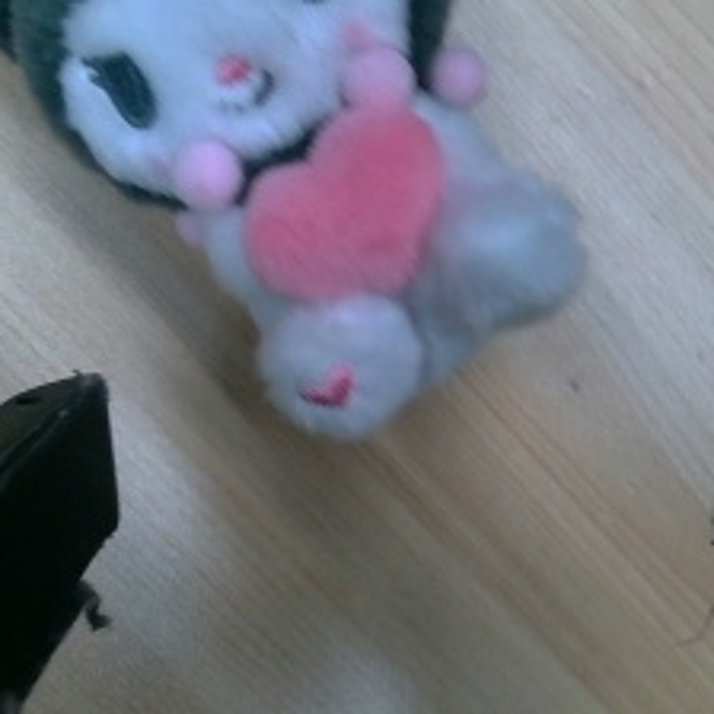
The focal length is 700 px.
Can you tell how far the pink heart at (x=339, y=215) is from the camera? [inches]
3.7 in

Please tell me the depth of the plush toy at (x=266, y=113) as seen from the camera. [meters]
0.100 m

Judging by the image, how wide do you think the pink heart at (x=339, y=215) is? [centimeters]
2.7 cm

